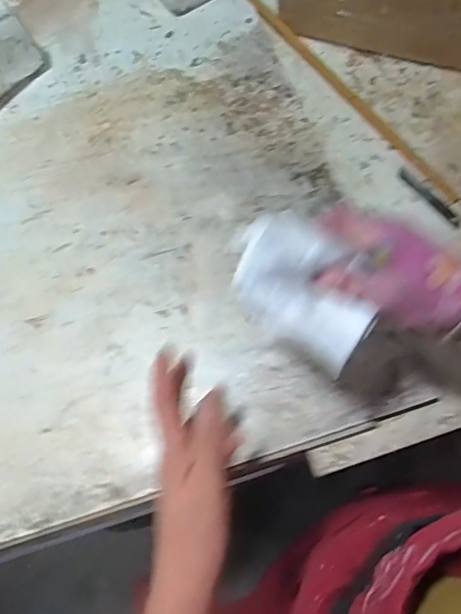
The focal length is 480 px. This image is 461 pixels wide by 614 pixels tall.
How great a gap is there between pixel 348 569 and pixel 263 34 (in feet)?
2.220

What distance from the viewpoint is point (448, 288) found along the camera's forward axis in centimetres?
31.7

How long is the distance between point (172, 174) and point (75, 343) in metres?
0.234

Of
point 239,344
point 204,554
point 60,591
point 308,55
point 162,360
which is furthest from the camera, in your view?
point 60,591

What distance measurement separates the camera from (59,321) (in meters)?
0.526

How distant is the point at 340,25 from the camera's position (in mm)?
641

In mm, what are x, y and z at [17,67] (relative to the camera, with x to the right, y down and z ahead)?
(-285, -323, 634)

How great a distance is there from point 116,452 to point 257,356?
16.4 cm

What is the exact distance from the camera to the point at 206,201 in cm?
56.8

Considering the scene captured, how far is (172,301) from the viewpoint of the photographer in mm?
527

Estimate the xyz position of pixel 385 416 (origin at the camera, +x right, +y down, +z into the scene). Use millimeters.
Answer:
(150, 105, 469)

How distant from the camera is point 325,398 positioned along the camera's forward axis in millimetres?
472

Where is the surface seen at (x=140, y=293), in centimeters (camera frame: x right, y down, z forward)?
(-9.9, -1.6, 53.6)

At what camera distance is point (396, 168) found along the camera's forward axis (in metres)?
0.583

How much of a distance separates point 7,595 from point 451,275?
1.395m

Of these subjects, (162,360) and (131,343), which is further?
(131,343)

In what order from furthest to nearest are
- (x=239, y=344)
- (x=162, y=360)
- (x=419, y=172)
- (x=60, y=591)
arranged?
1. (x=60, y=591)
2. (x=419, y=172)
3. (x=239, y=344)
4. (x=162, y=360)

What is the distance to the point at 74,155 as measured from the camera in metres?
0.611

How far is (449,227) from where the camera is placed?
1.796 feet

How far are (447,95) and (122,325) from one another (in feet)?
1.685

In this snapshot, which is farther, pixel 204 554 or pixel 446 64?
pixel 446 64

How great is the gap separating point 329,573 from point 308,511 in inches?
23.78

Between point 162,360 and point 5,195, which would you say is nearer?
point 162,360
